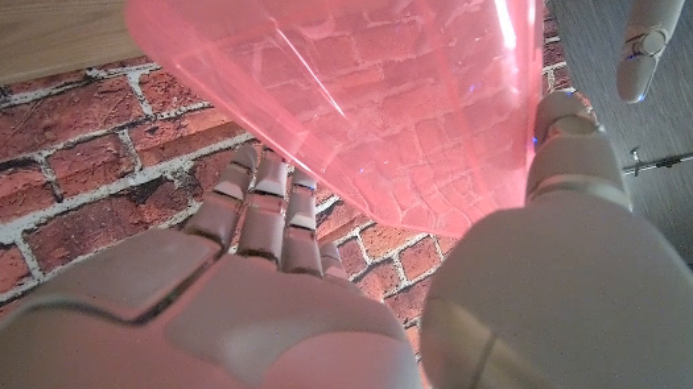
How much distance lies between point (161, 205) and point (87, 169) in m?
0.098

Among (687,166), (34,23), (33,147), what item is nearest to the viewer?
(34,23)

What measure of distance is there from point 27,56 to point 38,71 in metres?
0.029

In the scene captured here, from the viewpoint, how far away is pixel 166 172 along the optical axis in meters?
0.419

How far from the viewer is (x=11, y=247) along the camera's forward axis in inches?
13.81

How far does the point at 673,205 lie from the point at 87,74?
225.5cm

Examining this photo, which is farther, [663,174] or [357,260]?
[663,174]

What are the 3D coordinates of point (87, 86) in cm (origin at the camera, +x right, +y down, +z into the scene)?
(-33.9, -13.0, 39.1)

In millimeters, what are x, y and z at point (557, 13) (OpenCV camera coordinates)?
(1134, -893, 1616)

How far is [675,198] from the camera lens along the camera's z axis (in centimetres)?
145.0

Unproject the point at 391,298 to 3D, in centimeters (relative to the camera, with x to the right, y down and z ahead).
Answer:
(8.5, 18.3, 54.5)

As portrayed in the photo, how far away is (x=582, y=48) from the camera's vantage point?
1.567 meters

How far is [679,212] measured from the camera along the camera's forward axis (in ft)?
4.767

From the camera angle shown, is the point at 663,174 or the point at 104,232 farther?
the point at 663,174

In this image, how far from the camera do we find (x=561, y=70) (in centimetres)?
86.3

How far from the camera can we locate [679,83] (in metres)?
1.349

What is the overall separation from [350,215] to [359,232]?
0.034 meters

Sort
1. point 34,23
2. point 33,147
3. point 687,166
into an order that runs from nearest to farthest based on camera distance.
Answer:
point 34,23, point 33,147, point 687,166

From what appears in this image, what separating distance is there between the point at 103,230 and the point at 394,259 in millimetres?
447

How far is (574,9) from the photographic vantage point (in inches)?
61.42

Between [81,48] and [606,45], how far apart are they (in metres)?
2.047

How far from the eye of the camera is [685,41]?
1.302 m

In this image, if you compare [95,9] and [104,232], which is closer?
[95,9]
